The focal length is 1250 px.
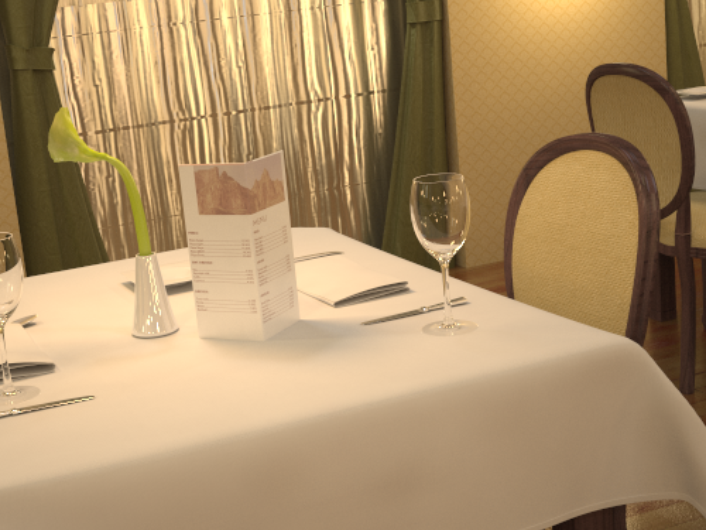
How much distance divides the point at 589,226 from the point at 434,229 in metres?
0.57

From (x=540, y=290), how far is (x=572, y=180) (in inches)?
8.8

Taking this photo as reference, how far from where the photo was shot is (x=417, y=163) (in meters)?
5.18

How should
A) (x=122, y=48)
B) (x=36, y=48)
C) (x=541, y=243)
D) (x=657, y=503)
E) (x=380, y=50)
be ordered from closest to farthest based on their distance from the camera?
(x=541, y=243) < (x=657, y=503) < (x=36, y=48) < (x=122, y=48) < (x=380, y=50)

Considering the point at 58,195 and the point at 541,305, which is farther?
the point at 58,195

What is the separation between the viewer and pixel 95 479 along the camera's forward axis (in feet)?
4.79

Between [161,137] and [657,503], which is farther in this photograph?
[161,137]

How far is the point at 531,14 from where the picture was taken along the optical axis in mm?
5280

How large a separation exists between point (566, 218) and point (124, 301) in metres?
0.83

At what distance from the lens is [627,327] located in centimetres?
220

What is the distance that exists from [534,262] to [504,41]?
2.97 meters

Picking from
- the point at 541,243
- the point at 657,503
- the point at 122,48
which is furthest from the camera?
the point at 122,48

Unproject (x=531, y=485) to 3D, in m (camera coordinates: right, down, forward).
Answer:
(0.24, 0.30, 1.74)

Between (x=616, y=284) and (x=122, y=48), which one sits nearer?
(x=616, y=284)

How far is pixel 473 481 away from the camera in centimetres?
168

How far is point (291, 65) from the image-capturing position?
5.06 meters

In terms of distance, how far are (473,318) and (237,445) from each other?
0.53m

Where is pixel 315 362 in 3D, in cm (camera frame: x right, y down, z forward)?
(-5, 14, 178)

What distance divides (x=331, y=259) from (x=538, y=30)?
3.26 meters

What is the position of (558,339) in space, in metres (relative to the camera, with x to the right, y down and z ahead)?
(0.29, 0.11, 1.78)

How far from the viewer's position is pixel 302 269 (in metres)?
2.26

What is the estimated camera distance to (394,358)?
1.77m

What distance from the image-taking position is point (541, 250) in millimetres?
2411
